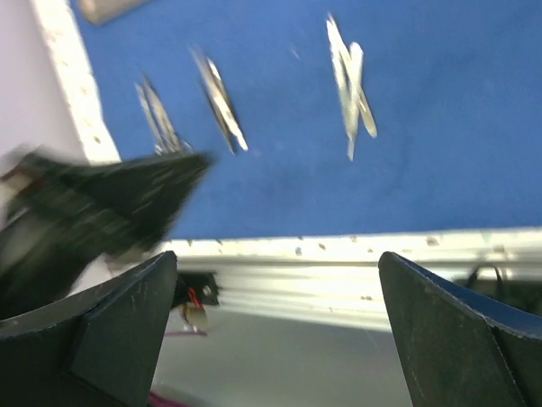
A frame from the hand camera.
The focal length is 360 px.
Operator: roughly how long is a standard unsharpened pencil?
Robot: about 19 cm
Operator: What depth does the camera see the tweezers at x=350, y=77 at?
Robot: 40.0 centimeters
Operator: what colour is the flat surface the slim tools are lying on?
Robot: blue
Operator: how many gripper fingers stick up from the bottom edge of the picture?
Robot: two
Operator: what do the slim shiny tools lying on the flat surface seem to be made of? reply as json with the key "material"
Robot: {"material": "metal"}
